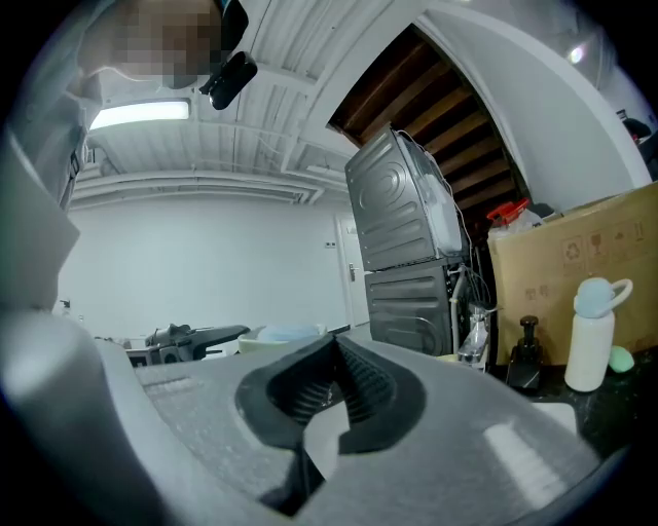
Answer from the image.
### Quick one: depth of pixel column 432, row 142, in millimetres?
Roughly 1248 millimetres.

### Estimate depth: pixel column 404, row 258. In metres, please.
About 0.771 metres from the camera.

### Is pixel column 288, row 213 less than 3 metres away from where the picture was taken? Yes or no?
Yes.

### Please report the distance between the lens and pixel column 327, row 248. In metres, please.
Its depth is about 2.707 metres.

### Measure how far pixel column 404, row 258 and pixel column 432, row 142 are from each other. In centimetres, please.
They're about 149.8 centimetres apart.

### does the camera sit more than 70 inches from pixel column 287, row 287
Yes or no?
Yes.

